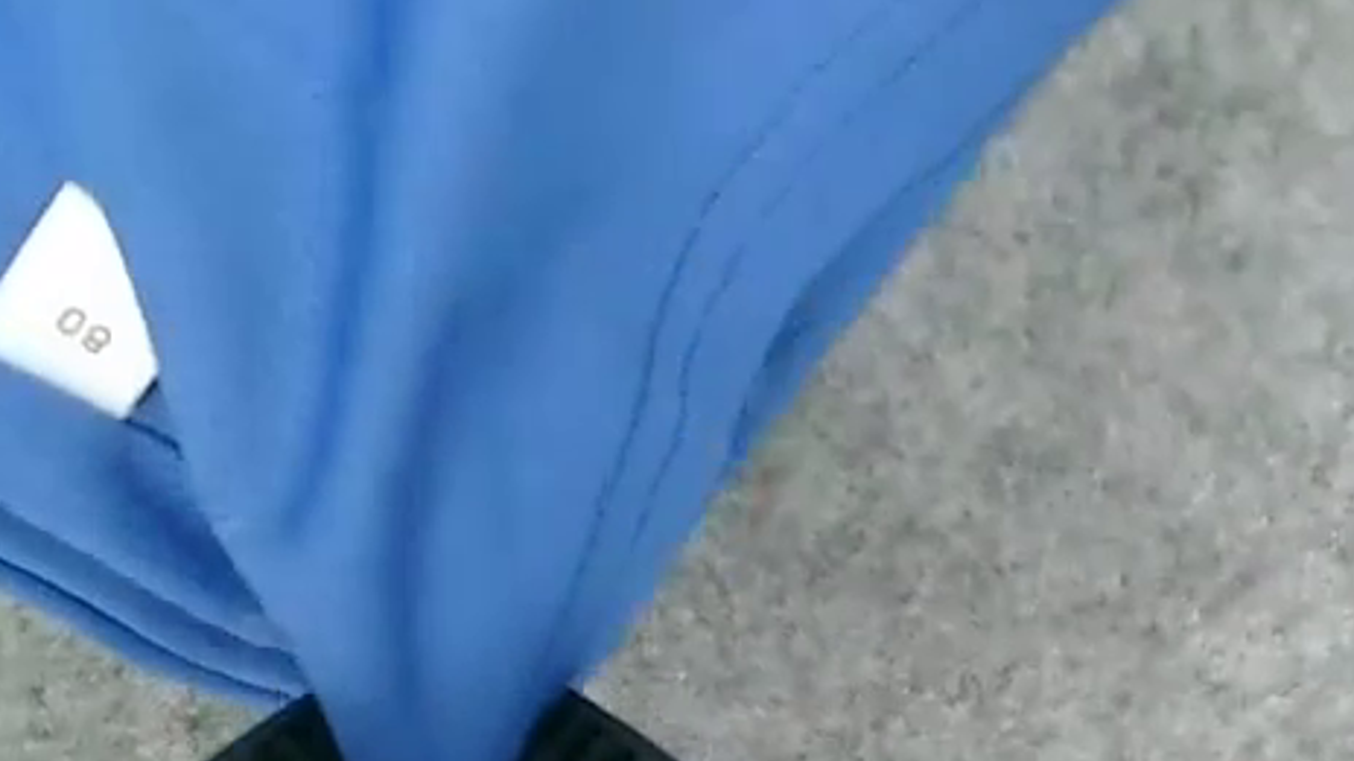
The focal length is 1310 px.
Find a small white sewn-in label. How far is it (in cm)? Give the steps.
Location: (62, 322)
Opposite edges: (15, 260), (149, 348)
Apparent size = √((149 − 15)² + (348 − 260)²) = 160 px
Physical size ≈ 1.6 cm
Distance = focal length × physical size ÷ apparent size = 1310 × 1.6 ÷ 160 = 13.1 cm
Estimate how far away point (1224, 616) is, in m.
0.19
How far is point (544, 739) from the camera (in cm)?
12.1
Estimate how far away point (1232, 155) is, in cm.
17.2
